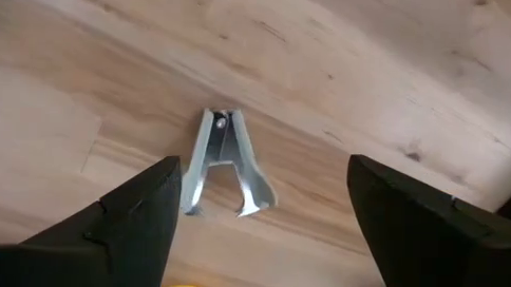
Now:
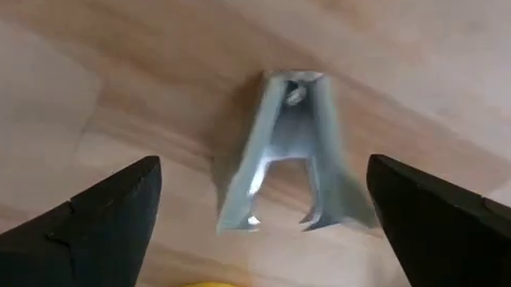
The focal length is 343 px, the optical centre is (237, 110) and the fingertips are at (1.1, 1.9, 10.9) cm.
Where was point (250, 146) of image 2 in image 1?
[194, 156]
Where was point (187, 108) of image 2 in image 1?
[155, 135]
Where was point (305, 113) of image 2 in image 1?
[229, 134]
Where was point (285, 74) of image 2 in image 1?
[214, 109]
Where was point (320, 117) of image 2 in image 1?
[238, 136]
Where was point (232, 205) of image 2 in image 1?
[181, 197]
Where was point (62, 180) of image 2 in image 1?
[71, 192]
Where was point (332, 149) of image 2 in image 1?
[248, 157]
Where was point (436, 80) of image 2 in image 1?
[316, 112]
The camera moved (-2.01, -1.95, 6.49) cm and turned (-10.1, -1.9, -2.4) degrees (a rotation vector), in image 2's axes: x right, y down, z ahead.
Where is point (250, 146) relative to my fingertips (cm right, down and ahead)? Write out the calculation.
In image 1: (194, 156)
Lens distortion: small
With the camera's turn undone = (194, 156) rotated by (10.1, 1.9, 2.4) degrees = (205, 94)
Parallax in y = 94 - 146 = -52 px
Pixels from centre = 94 - 110 = -16 px
Depth = (focal length * move down - pixels from centre * move ahead) / parallax = (343 * (-1.95) - (-16) * 6.49) / (-52) = (-668.85 - (-103.84)) / (-52) = -565.01 / (-52) = 10.9 cm
Right of the camera = (x - centre x) * depth / focal length = (250 - 237) * 10.9 / 343 = 0.4 cm
Down from the camera = (y - centre y) * depth / focal length = (146 - 110) * 10.9 / 343 = 1.1 cm
Offset = (right, down, depth) - fingertips = (0.4, 1.1, 10.9) - (1.1, 1.9, 10.9) = (-0.7, -0.8, 0.0) cm
Between the fingers? yes
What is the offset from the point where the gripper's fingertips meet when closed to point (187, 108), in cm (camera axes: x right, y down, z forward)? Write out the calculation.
In image 1: (155, 135)
Lens distortion: small
With the camera's turn undone = (155, 135) rotated by (10.1, 1.9, 2.4) degrees = (167, 71)
Parallax in y = 71 - 108 = -37 px
Pixels from centre = 71 - 110 = -39 px
Depth = (focal length * move down - pixels from centre * move ahead) / parallax = (343 * (-1.95) - (-39) * 6.49) / (-37) = (-668.85 - (-253.11)) / (-37) = -415.74 / (-37) = 11.2 cm
Right of the camera = (x - centre x) * depth / focal length = (187 - 237) * 11.2 / 343 = -1.6 cm
Down from the camera = (y - centre y) * depth / focal length = (108 - 110) * 11.2 / 343 = -0.1 cm
Offset = (right, down, depth) - fingertips = (-1.6, -0.1, 11.2) - (1.1, 1.9, 10.9) = (-2.7, -2.0, 0.3) cm
Between the fingers? maybe
